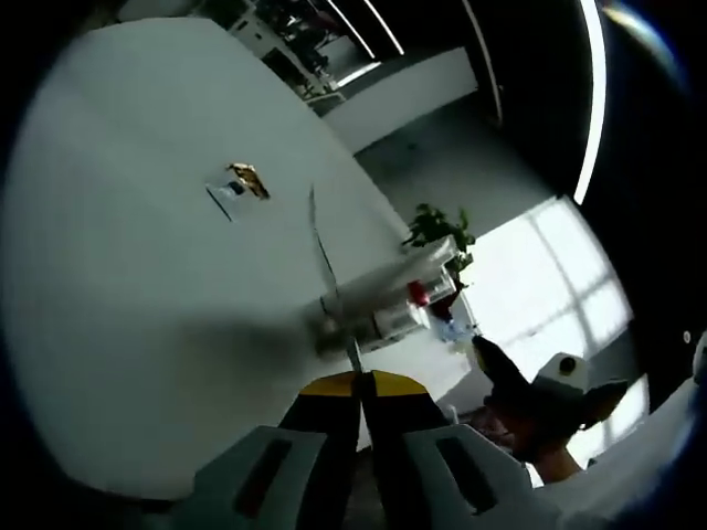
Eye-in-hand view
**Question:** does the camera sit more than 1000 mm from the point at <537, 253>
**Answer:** Yes.

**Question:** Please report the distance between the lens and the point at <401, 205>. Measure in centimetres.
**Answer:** 298.6 cm.

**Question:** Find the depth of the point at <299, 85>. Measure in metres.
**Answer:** 2.580 m.

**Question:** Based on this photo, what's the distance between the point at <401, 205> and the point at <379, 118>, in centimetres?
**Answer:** 119.7 cm.

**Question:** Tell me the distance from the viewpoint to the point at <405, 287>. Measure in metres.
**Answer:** 0.259 m.

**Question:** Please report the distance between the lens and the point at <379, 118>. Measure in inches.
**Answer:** 99.5 in.

